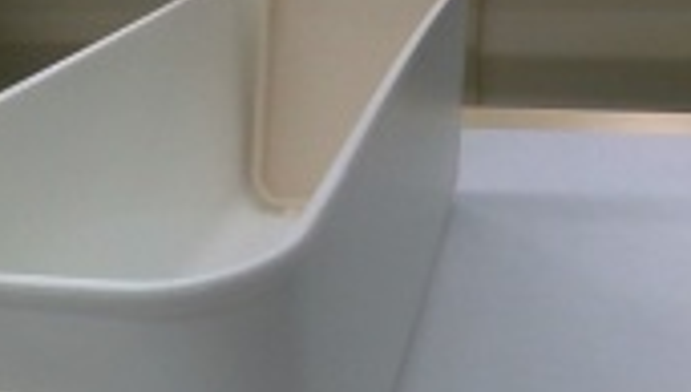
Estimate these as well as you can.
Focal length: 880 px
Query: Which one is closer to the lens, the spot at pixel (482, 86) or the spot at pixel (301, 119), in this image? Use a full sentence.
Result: Of the spot at pixel (482, 86) and the spot at pixel (301, 119), the one in front from the camera's view is the spot at pixel (301, 119).
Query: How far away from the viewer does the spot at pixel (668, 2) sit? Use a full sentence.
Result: The distance from the camera to the spot at pixel (668, 2) comes out to 148.8cm.
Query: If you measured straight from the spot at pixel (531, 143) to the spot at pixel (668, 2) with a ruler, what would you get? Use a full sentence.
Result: The estimated distance from the spot at pixel (668, 2) to the spot at pixel (531, 143) is 116.3cm.
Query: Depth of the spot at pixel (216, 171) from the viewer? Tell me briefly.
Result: The spot at pixel (216, 171) sits 35.1cm from the camera.
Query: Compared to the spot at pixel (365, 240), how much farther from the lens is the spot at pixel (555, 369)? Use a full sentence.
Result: The depth of the spot at pixel (555, 369) exceeds that of the spot at pixel (365, 240) by 9.1cm.
